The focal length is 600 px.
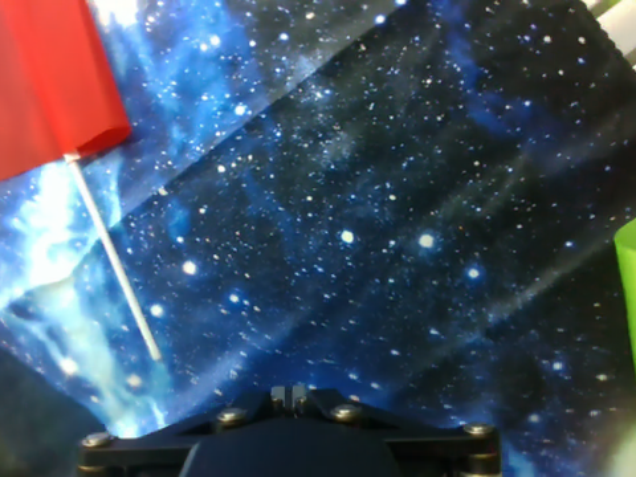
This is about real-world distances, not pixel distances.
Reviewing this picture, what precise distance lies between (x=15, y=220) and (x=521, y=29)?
380mm

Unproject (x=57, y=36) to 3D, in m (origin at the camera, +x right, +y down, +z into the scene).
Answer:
(-0.183, -0.142, 0.415)

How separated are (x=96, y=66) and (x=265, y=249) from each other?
0.17 meters

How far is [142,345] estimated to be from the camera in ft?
1.41

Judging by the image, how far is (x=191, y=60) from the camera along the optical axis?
0.42m

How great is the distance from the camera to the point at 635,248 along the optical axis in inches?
15.76

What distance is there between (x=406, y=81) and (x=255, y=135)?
11.1 cm

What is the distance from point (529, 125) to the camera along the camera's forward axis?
409mm

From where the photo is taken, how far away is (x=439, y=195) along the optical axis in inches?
16.28

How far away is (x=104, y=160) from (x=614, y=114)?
0.35 m

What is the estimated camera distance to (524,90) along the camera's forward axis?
408 mm

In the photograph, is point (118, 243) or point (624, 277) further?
point (118, 243)

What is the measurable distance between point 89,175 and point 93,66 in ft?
0.25

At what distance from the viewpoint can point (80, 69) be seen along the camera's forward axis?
40.8 centimetres

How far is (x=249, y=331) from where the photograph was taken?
1.392ft

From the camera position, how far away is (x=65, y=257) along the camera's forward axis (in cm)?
43.0

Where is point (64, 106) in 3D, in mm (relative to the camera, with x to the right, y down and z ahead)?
(-177, -92, 414)

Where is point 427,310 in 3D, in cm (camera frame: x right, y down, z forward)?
(7.5, 5.0, 41.6)

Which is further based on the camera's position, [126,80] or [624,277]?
[126,80]

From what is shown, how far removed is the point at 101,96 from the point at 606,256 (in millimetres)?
356
